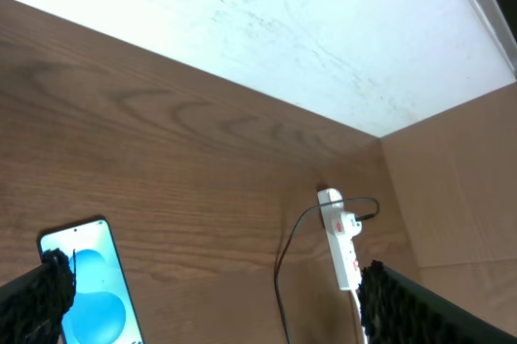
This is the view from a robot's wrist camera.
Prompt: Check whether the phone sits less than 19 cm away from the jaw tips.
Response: no

